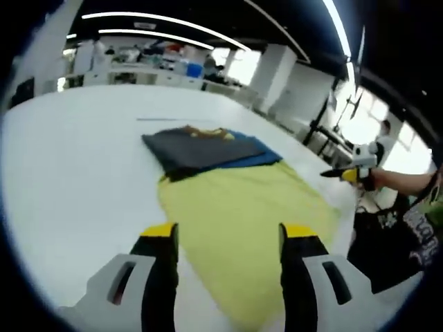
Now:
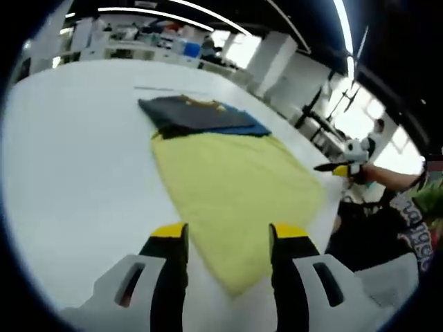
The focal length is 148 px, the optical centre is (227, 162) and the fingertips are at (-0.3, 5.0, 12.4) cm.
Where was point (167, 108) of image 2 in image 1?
[173, 145]
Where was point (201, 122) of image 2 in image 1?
[208, 157]
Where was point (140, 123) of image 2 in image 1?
[145, 163]
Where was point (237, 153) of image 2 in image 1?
[248, 189]
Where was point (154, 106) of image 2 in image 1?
[159, 143]
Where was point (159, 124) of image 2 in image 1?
[165, 166]
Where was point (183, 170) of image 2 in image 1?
[194, 217]
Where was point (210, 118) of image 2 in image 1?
[217, 151]
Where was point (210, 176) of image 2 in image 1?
[221, 220]
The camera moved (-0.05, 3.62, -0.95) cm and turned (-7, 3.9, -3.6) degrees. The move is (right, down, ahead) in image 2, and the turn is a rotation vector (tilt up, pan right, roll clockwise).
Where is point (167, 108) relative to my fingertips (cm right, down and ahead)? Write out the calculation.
Same point in image 1: (173, 145)
Lens distortion: too large to triangulate
Depth ≈ 28.6 cm
Right of the camera ≈ -13.0 cm
Down from the camera ≈ -11.5 cm
From the fingertips = (right, down, depth) - fingertips = (-13.0, -11.5, 28.6) - (-0.3, 5.0, 12.4) = (-12.7, -16.5, 16.2) cm
Would the fingertips close on that exact spot? no
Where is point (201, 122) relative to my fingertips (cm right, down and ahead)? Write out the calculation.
Same point in image 1: (208, 157)
Lens distortion: too large to triangulate
Depth ≈ 30.3 cm
Right of the camera ≈ -5.7 cm
Down from the camera ≈ -8.5 cm
From the fingertips = (right, down, depth) - fingertips = (-5.7, -8.5, 30.3) - (-0.3, 5.0, 12.4) = (-5.4, -13.5, 17.9) cm
Would the fingertips close on that exact spot? no
